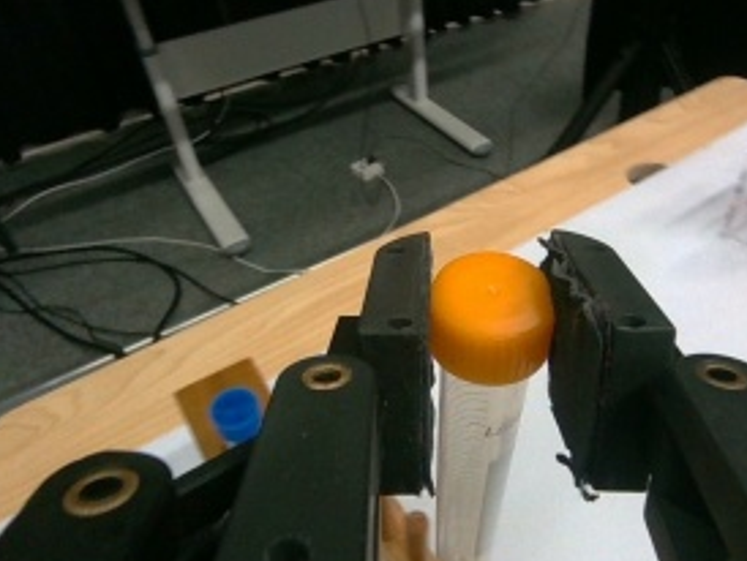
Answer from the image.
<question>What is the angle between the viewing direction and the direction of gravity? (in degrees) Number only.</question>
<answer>52</answer>
